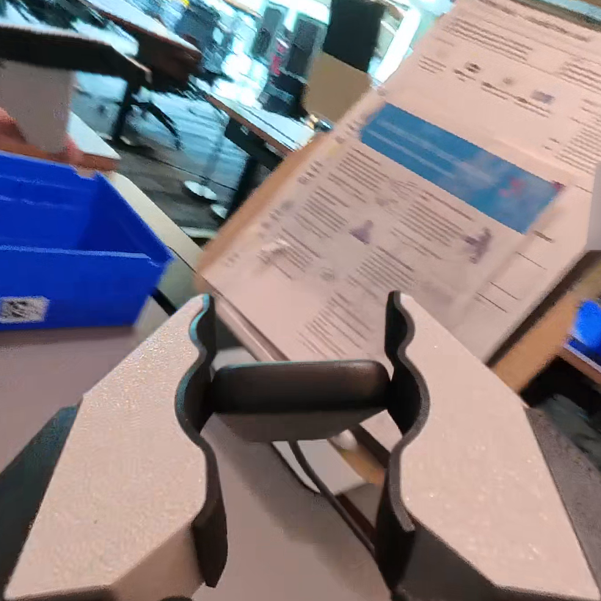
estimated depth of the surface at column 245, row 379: 10 cm
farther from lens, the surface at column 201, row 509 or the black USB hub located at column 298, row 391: the black USB hub located at column 298, row 391
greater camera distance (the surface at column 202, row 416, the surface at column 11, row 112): the surface at column 11, row 112
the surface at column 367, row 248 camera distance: 48 cm
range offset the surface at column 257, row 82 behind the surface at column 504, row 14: 462 cm
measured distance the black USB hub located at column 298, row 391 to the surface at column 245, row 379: 1 cm
